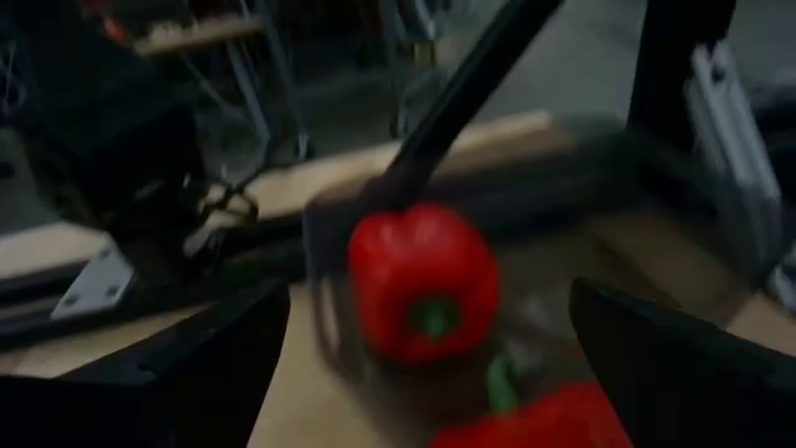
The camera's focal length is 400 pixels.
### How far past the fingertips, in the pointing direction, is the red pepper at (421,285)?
67 millimetres or so.

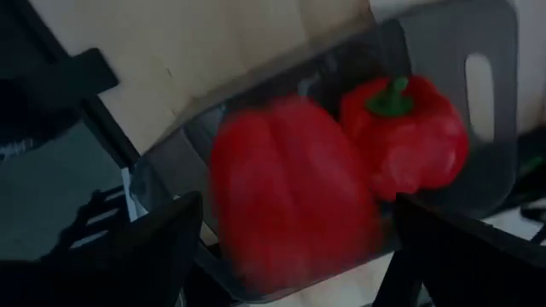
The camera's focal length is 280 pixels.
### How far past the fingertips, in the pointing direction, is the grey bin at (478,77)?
127 millimetres or so.

